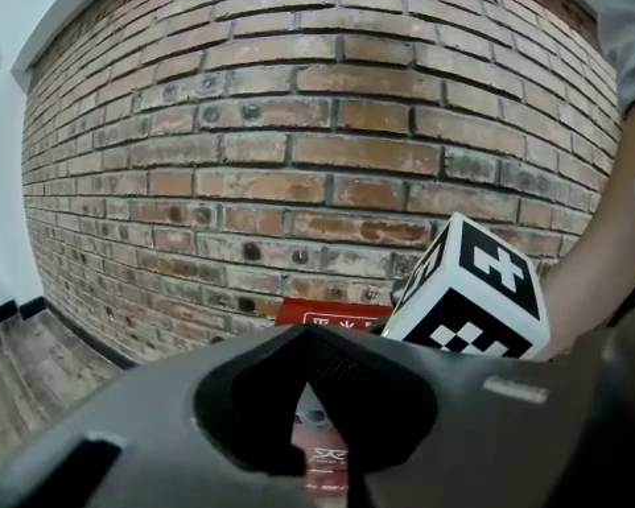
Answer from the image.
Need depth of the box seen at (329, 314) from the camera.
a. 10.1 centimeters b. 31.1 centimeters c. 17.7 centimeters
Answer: b
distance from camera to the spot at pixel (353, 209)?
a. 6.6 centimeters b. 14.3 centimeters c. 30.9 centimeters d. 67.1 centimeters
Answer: c
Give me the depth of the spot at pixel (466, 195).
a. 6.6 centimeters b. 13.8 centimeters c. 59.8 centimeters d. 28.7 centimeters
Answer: d
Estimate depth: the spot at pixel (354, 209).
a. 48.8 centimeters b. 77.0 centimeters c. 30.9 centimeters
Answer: c
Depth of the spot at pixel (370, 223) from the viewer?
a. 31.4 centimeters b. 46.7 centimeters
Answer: a
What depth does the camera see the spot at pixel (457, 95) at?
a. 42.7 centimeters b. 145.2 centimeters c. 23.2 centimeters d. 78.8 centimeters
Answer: c
